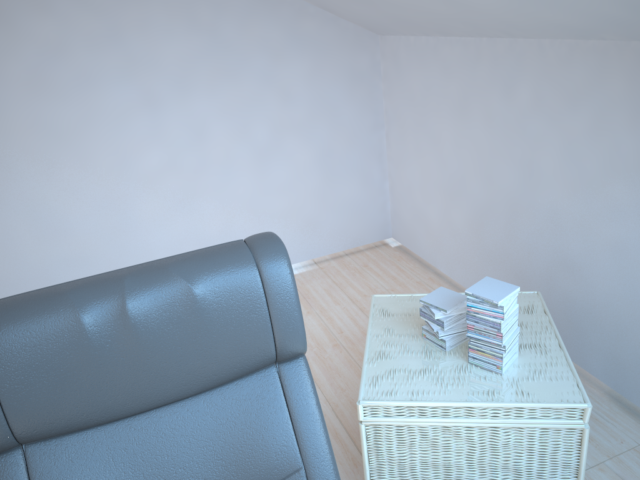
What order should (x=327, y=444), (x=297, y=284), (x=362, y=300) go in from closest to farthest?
(x=327, y=444), (x=362, y=300), (x=297, y=284)

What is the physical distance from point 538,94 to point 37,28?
2.56m

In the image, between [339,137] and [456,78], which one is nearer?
[456,78]

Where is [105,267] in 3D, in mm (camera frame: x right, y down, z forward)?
(-1356, 172, 3511)

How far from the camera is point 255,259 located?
128cm

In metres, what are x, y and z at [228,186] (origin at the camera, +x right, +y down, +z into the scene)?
(-0.60, -0.35, 3.63)

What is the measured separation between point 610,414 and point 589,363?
0.25 metres

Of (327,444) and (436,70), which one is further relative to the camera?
(436,70)

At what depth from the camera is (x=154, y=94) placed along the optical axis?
328 cm

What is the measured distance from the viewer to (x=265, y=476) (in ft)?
4.03

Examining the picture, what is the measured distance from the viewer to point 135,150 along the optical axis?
3.34 m

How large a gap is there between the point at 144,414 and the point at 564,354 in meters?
1.46

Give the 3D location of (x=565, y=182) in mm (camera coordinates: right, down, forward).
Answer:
(1071, -252, 2420)

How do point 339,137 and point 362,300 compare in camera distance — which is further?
point 339,137

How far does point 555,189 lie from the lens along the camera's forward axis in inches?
97.9

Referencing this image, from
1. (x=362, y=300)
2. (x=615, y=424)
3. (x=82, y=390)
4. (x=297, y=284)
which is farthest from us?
(x=297, y=284)

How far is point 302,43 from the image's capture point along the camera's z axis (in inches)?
138

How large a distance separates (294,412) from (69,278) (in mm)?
2648

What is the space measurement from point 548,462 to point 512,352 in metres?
0.37

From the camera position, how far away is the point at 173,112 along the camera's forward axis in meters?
3.35

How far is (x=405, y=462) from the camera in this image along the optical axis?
77.1 inches

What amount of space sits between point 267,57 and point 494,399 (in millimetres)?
2496

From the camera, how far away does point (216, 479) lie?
4.01ft
